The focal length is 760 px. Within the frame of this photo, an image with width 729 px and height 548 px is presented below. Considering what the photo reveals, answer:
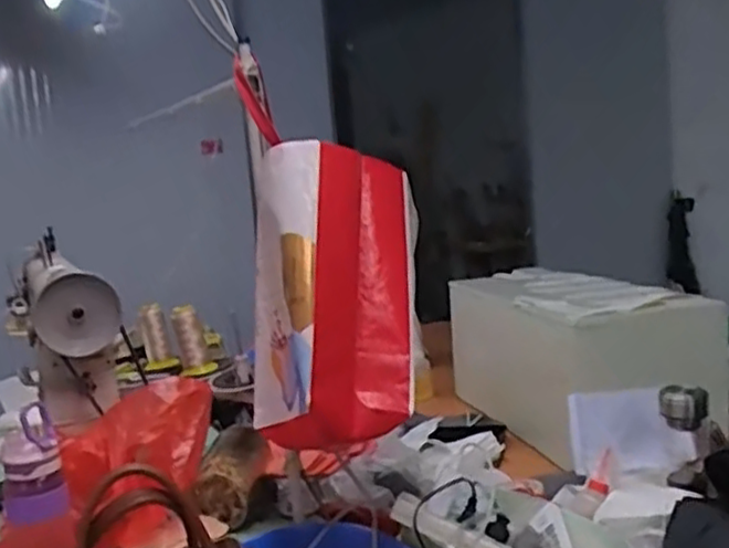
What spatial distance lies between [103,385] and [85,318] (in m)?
0.12

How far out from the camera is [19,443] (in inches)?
37.02

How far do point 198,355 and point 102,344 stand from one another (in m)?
0.21

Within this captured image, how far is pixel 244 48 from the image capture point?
1016 millimetres

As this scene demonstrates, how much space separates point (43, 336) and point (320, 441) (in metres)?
0.45

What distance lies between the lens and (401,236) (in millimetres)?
988

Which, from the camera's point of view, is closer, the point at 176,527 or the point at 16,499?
the point at 16,499

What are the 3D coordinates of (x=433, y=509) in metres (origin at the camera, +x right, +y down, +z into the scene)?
(0.091, 0.311, 1.001)

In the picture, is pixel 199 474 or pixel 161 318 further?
pixel 161 318

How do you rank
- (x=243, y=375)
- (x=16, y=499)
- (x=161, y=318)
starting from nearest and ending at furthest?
(x=16, y=499)
(x=243, y=375)
(x=161, y=318)

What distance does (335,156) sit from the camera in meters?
0.97

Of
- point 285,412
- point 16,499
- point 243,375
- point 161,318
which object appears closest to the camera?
point 16,499

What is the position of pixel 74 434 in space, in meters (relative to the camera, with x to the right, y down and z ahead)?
(-0.415, 0.230, 1.087)

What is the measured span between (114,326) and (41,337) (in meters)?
0.11

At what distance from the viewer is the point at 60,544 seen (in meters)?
1.00

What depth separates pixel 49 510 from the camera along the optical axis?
96.0cm

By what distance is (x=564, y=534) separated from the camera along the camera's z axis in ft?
3.44

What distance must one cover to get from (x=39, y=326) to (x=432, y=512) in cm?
61.9

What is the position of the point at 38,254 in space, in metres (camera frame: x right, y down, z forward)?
(-0.597, -0.035, 1.389)

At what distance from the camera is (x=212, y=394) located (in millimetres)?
1136

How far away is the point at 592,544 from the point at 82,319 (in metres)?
0.77

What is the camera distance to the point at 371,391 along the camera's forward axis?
0.93 meters

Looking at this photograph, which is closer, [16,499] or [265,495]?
[16,499]
